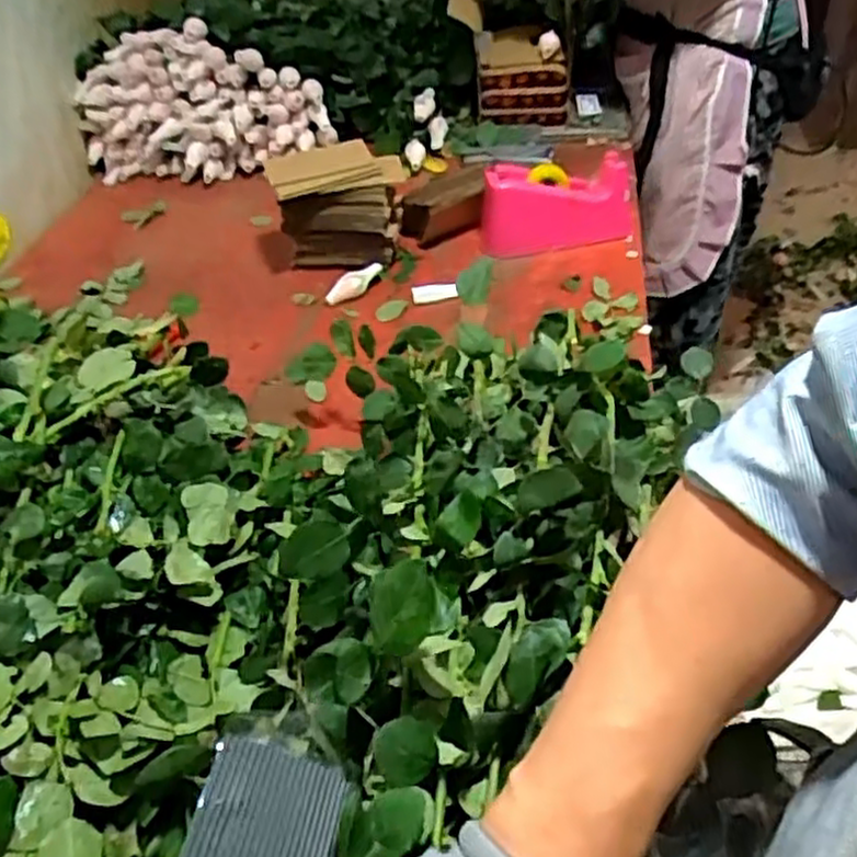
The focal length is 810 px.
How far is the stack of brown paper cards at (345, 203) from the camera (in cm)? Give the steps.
Endpoints: (265, 174), (408, 174)
Physical span ~ 19.2 cm
Span in the image = 408 - 265 = 143 px
Distance from the camera = focal length * physical span / span in the image = 810 * 19.2 / 143 = 108.8 cm
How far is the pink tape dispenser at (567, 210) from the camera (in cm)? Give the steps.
Endpoints: (482, 213), (632, 194)
Physical span ~ 21.4 cm
Span in the image = sqrt((632 - 482)**2 + (213 - 194)**2) = 151 px
Distance from the camera = focal length * physical span / span in the image = 810 * 21.4 / 151 = 114.8 cm
